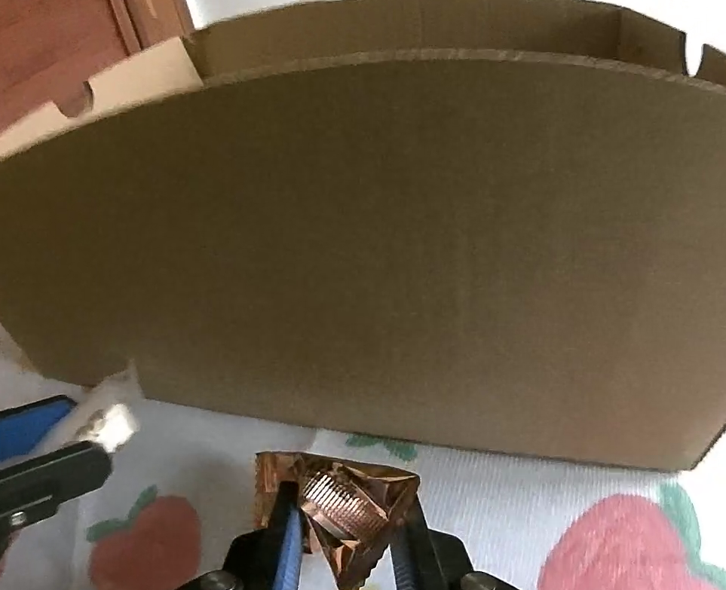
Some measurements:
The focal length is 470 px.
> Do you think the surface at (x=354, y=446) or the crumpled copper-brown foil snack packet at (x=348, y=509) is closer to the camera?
crumpled copper-brown foil snack packet at (x=348, y=509)
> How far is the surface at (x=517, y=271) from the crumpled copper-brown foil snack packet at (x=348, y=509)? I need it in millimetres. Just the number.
68
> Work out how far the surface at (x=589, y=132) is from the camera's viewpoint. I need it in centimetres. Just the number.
7.1
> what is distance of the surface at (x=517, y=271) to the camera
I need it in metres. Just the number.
0.096
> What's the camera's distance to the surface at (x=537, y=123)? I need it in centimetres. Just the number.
7.3
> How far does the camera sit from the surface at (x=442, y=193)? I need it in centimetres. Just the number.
8.8
